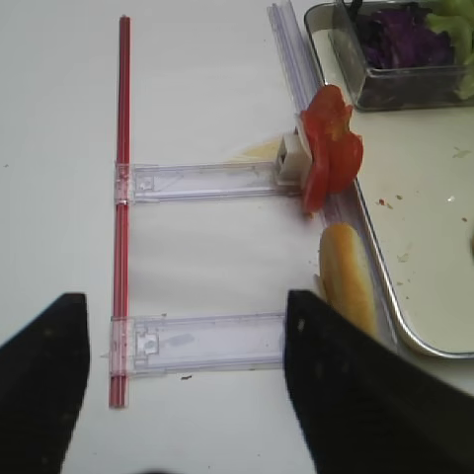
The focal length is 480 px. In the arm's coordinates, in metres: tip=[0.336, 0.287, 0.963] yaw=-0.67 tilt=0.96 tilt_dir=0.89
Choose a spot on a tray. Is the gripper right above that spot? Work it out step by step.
Tray: pixel (428, 183)
Going straight down, the gripper lands at: (178, 449)
Offset right in the image ≈ 0.204 m
Offset up in the image ≈ 0.196 m
Image right, in the arm's axes = (cos(yaw), sin(yaw)) = (cos(-0.67), sin(-0.67)) = (0.784, -0.621)
Image up, in the arm's axes = (-sin(yaw), cos(yaw)) = (0.621, 0.784)
Move = offset right × image right + offset up × image up = 0.204 × (0.784, -0.621) + 0.196 × (0.621, 0.784) = (0.282, 0.027) m
Target = tip + move = (0.336, 0.287) + (0.282, 0.027) = (0.618, 0.314) m
Distance to move = √(0.282² + 0.027²) = 0.283 m
Lined up (within 0.02 m)? 0.283 ≥ 0.02, so no
